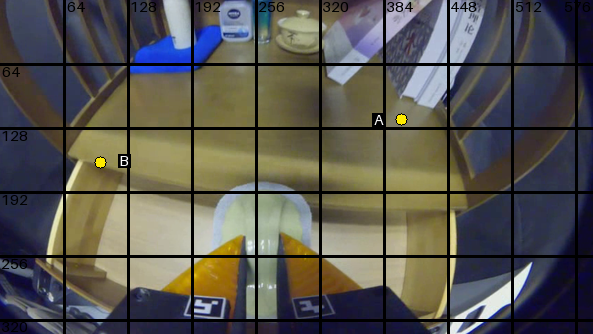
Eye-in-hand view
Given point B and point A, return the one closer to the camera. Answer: Point B.
